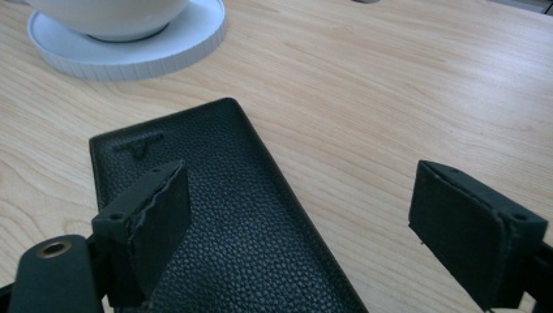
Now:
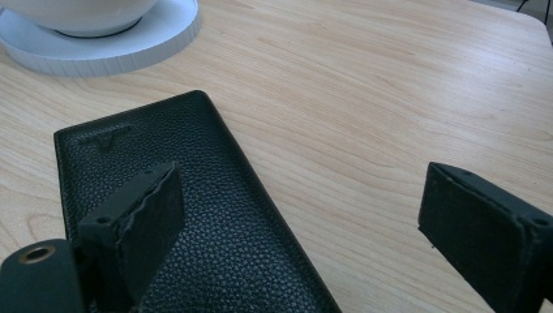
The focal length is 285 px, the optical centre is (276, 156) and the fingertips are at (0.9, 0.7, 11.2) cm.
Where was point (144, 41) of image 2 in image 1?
[172, 45]
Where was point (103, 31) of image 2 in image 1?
[133, 36]
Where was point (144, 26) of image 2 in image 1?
[172, 31]
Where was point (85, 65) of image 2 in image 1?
[116, 70]
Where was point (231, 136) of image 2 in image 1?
[262, 145]
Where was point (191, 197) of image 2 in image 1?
[226, 209]
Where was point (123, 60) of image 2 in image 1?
[152, 65]
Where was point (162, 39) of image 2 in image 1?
[190, 44]
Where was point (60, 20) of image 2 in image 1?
[92, 25]
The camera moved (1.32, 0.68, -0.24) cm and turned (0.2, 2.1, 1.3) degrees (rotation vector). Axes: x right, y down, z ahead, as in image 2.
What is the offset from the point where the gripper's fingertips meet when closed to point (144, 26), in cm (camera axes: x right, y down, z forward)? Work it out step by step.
Same point in image 1: (172, 31)
Lens distortion: small, but the parallax is too slight for a reliable depth
Estimated depth: about 24.6 cm
Right of the camera = (x - centre x) * depth / focal length = (144 - 276) * 24.6 / 285 = -11.4 cm
Down from the camera = (y - centre y) * depth / focal length = (26 - 156) * 24.6 / 285 = -11.2 cm
Offset = (right, down, depth) - fingertips = (-11.4, -11.2, 24.6) - (0.9, 0.7, 11.2) = (-12.3, -11.9, 13.4) cm
Between the fingers? no
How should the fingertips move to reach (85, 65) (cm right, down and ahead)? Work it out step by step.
Same point in image 1: (116, 70)
Lens distortion: small
Corrected for the turn = (116, 70) rotated by (-0.2, -2.1, -1.3) degrees = (100, 73)
Disparity in x = 100 - 85 = 15 px
Pixels from centre = 100 - 276 = -176 px
Depth = (focal length * move right - pixels from centre * move ahead) / disparity = (285 * 1.32 - (-176) * (-0.24)) / 15 = (376.2 - 42.24) / 15 = 333.96 / 15 = 22.3 cm
Right of the camera: about -15.1 cm
Down from the camera: about -7.2 cm
Offset = (right, down, depth) - fingertips = (-15.1, -7.2, 22.3) - (0.9, 0.7, 11.2) = (-16.0, -7.9, 11.1) cm
Between the fingers? no
